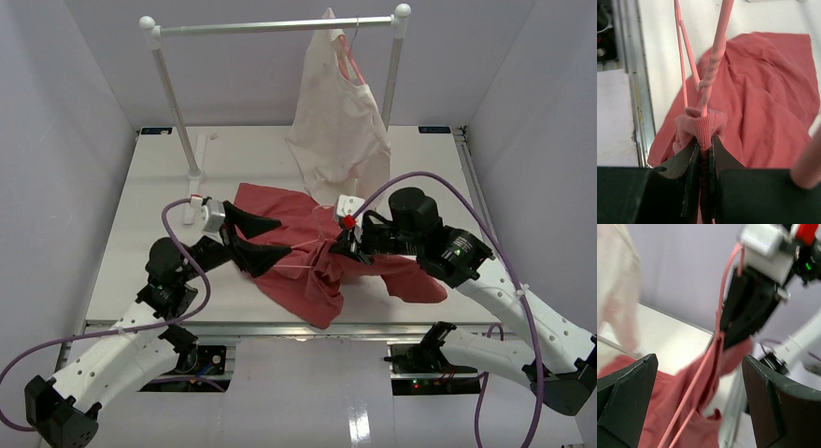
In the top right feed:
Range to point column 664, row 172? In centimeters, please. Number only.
6.9

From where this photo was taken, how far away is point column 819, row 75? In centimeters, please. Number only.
47.7

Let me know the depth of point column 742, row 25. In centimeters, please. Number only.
49.6

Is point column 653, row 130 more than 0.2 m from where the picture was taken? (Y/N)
Y

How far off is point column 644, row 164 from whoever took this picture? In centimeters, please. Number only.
38.6

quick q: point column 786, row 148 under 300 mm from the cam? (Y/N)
N

